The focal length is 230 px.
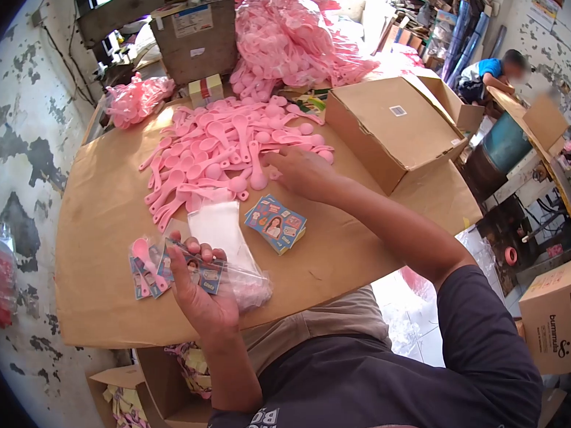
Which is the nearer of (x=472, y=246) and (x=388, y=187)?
(x=388, y=187)

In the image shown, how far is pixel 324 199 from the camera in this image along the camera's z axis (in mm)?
366

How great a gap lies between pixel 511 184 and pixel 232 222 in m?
1.995

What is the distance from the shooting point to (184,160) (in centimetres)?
44.8

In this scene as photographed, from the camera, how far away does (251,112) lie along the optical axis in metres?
0.488

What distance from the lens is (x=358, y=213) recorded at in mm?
348

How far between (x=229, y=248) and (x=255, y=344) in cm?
29.0

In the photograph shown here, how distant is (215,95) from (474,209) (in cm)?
76.8

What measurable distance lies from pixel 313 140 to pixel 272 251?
26.5 centimetres

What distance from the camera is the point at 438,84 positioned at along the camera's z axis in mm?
1450

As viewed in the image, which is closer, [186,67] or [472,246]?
[186,67]

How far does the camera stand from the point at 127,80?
55.3 centimetres

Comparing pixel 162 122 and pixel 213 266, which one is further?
pixel 162 122

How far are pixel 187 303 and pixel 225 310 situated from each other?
53 mm

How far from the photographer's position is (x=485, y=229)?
1308 mm

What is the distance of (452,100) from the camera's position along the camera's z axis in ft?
4.700

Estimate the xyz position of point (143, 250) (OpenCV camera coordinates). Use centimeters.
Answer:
(-28.1, 7.3, 37.3)

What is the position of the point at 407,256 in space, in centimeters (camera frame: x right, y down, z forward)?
(20.4, 7.3, 33.3)

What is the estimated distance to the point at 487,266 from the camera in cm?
115.8

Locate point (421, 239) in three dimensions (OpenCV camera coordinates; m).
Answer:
(0.206, 0.041, 0.298)

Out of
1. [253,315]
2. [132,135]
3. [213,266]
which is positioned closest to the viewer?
[213,266]

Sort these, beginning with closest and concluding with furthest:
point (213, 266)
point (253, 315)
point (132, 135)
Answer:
point (213, 266) < point (253, 315) < point (132, 135)

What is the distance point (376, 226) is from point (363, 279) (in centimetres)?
10.2
